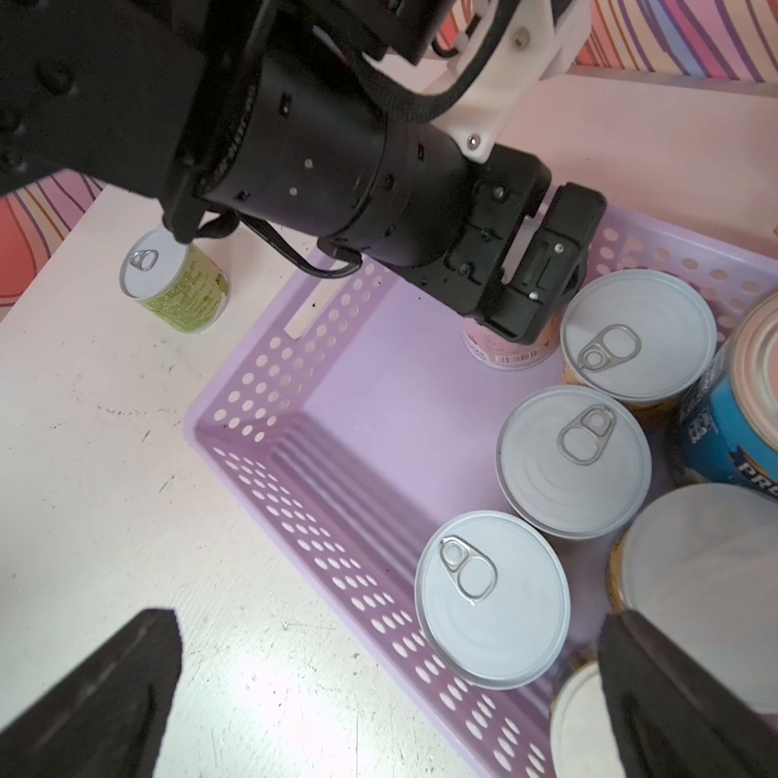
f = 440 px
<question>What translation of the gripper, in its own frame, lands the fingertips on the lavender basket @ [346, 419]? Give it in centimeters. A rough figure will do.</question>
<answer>Left: 4 centimeters, down: 9 centimeters and forward: 24 centimeters</answer>
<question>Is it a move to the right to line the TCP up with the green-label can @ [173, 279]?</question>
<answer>No</answer>
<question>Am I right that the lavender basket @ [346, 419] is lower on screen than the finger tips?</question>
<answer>No</answer>
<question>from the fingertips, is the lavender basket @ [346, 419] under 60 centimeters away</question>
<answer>Yes</answer>
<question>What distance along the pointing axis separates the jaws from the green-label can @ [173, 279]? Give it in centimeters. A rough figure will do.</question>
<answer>32 centimeters</answer>
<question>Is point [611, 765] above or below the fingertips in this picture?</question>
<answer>Below</answer>
